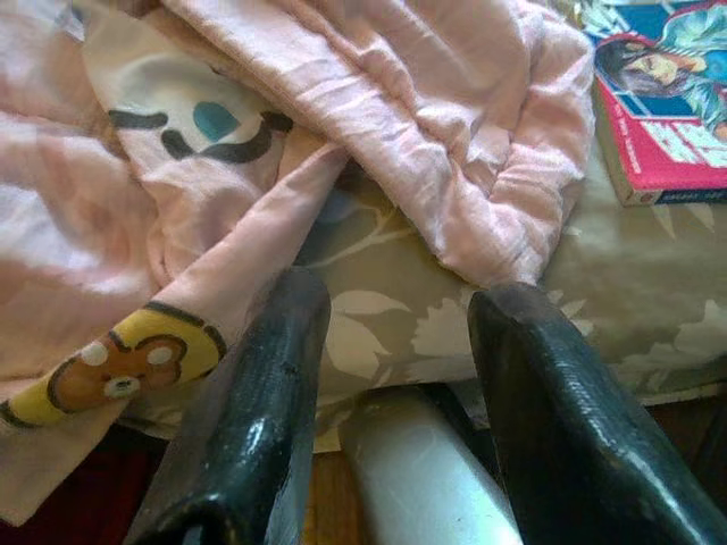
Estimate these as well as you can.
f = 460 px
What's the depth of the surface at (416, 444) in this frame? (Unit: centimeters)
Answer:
23.7 cm
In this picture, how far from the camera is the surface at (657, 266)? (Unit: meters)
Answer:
0.253 m
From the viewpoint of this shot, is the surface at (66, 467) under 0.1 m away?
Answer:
no
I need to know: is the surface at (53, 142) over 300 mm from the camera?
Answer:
no
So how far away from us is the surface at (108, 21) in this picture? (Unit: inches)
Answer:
8.8 in
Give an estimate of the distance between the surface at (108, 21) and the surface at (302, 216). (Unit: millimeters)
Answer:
140 mm
